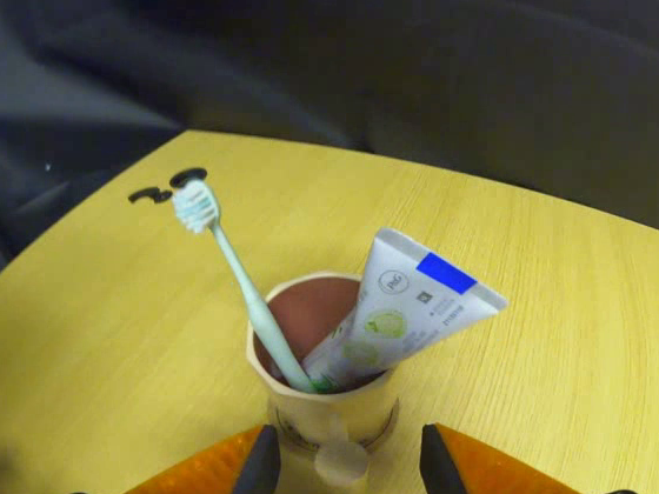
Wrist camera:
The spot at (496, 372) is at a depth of 0.25 m.
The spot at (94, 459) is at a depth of 0.21 m.
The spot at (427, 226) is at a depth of 0.38 m.
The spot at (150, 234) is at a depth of 0.41 m.
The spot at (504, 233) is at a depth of 0.36 m.
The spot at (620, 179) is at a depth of 0.33 m.
